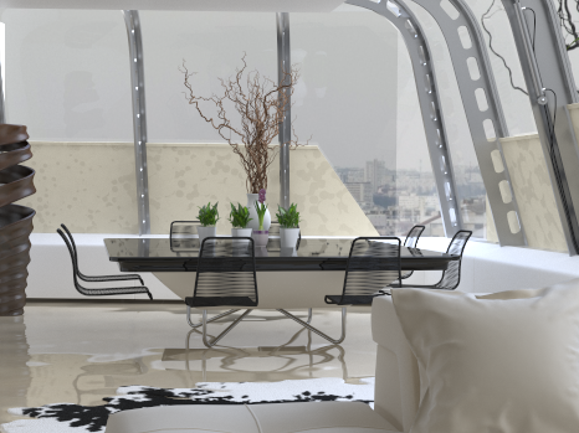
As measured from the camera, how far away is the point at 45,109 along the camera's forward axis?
12.1 m

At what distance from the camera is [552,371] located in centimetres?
300

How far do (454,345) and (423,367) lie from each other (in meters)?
0.16

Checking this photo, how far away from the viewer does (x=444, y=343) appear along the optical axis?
3114 mm

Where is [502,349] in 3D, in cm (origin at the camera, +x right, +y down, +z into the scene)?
(59, 37, 304)

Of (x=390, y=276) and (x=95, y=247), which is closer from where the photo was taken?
(x=390, y=276)

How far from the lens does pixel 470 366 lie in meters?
3.04

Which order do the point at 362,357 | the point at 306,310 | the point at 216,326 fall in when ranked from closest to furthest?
the point at 362,357, the point at 216,326, the point at 306,310

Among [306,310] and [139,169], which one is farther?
[139,169]

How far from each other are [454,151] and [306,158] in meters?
1.60

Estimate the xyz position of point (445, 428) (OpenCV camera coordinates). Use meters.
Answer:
(0.43, 0.58, 2.99)

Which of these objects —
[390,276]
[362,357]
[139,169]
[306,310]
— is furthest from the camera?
[139,169]

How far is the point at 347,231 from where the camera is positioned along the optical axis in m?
12.2

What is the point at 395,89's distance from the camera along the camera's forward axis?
38.5 ft

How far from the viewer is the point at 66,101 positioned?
12035 mm

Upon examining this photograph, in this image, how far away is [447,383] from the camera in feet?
9.99

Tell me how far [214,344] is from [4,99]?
4796 mm

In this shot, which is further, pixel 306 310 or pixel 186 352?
pixel 306 310

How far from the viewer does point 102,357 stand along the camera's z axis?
26.4ft

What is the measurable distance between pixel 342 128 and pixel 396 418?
8462 millimetres

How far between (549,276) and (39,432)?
4383mm

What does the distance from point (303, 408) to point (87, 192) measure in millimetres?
8935

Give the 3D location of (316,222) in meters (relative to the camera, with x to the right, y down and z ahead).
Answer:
(0.30, 0.07, 12.19)
